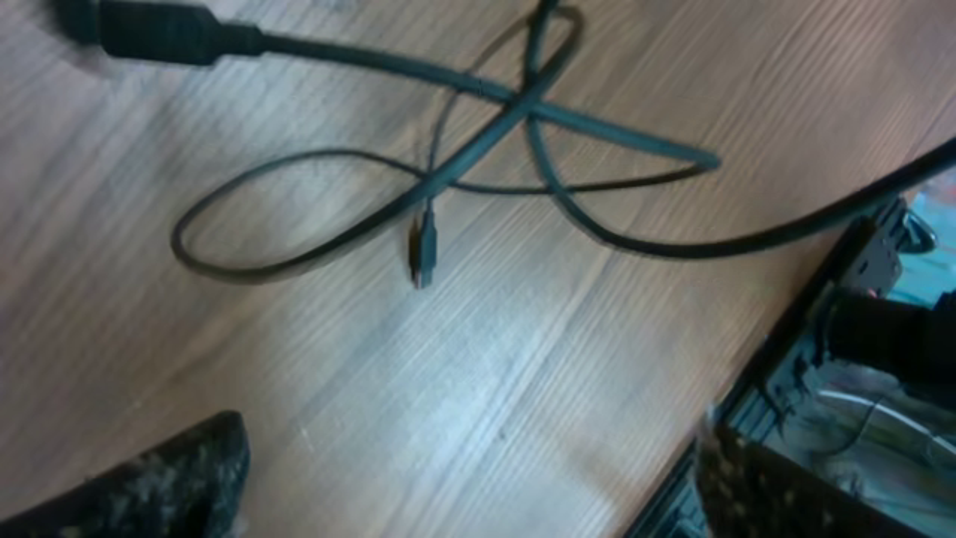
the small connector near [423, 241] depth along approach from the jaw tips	20.7 centimeters
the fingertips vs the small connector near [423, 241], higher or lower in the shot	Lower
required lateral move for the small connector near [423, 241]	Left
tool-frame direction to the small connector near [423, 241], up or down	Down
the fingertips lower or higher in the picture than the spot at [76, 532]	Higher
